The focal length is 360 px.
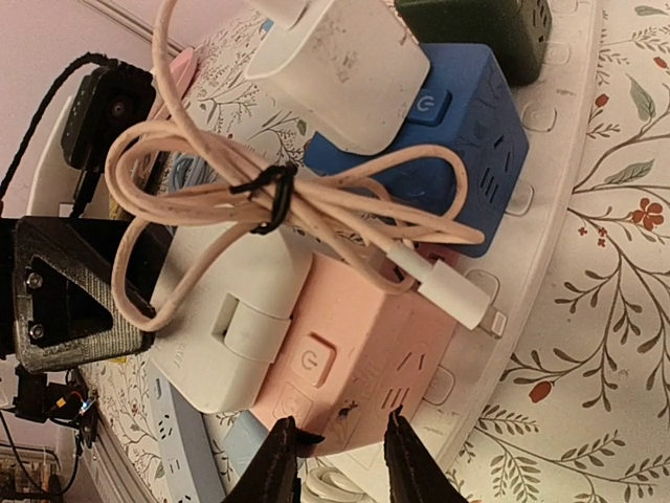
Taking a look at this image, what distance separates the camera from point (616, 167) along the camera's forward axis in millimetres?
133

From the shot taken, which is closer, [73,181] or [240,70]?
[73,181]

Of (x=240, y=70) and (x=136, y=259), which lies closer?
(x=136, y=259)

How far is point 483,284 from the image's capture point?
15.4 centimetres

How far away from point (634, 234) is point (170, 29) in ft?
2.939

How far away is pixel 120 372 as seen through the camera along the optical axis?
391mm

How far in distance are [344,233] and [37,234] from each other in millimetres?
115

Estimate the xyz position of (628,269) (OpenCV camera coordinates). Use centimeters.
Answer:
(12.7, 0.9, 11.9)

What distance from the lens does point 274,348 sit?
10.1cm

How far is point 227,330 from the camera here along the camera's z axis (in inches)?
4.00

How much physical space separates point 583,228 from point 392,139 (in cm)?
10.2

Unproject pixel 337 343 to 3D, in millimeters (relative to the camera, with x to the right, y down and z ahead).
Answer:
(0, 25, 94)

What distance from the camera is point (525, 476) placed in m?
0.119

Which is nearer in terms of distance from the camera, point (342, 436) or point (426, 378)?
point (342, 436)

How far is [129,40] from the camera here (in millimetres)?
646

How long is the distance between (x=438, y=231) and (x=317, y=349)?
4.6 cm

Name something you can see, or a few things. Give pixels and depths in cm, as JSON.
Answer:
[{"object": "plug", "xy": [225, 314], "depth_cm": 10.2}, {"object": "pink cube", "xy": [387, 335], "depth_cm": 9.8}, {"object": "blue socket cube", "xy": [470, 135], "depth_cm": 11.0}, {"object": "white charger", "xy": [347, 64], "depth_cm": 9.1}]

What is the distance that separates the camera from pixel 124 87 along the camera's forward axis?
0.444 ft
